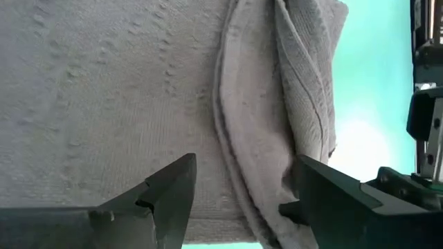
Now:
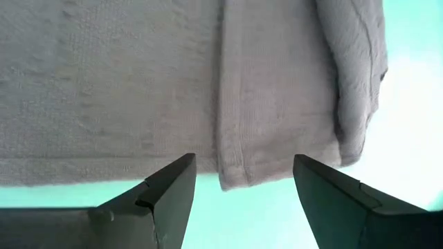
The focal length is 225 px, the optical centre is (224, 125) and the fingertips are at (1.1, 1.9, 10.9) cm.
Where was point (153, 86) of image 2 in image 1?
[140, 142]
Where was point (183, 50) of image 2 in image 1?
[170, 113]
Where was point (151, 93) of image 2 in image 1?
[138, 148]
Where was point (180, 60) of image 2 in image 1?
[167, 120]
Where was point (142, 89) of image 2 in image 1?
[129, 144]
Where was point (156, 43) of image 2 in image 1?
[146, 106]
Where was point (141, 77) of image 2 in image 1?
[129, 133]
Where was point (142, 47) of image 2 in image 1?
[133, 108]
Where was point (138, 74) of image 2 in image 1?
[126, 130]
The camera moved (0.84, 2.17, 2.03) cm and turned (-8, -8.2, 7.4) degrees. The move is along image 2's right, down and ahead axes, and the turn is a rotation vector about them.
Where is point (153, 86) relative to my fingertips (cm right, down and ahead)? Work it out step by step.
Same point in image 1: (140, 142)
Lens distortion: small
Corrected for the turn = (140, 142) rotated by (8, 8.2, -7.4) degrees = (176, 119)
Disparity in y = 119 − 86 = 33 px
Pixels from centre = 119 − 125 = -6 px
Depth = (focal length × move down − pixels from centre × move ahead) / disparity = (225 × 2.17 − (-6) × 2.03) / 33 = (488.25 − (-12.18)) / 33 = 500.43 / 33 = 15.2 cm
Right of the camera = (x − centre x) × depth / focal length = (153 − 224) × 15.2 / 225 = -4.8 cm
Down from the camera = (y − centre y) × depth / focal length = (86 − 125) × 15.2 / 225 = -2.6 cm
Offset = (right, down, depth) − fingertips = (-4.8, -2.6, 15.2) − (1.1, 1.9, 10.9) = (-5.9, -4.5, 4.3) cm
Between the fingers? no
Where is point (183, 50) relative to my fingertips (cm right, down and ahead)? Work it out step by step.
Same point in image 1: (170, 113)
Lens distortion: small
Corrected for the turn = (170, 113) rotated by (8, 8.2, -7.4) degrees = (199, 87)
Disparity in y = 87 − 50 = 37 px
Pixels from centre = 87 − 125 = -38 px
Depth = (focal length × move down − pixels from centre × move ahead) / disparity = (225 × 2.17 − (-38) × 2.03) / 37 = (488.25 − (-77.14)) / 37 = 565.39 / 37 = 15.3 cm
Right of the camera = (x − centre x) × depth / focal length = (183 − 224) × 15.3 / 225 = -2.8 cm
Down from the camera = (y − centre y) × depth / focal length = (50 − 125) × 15.3 / 225 = -5.1 cm
Offset = (right, down, depth) − fingertips = (-2.8, -5.1, 15.3) − (1.1, 1.9, 10.9) = (-3.9, -7.0, 4.4) cm
Between the fingers? no
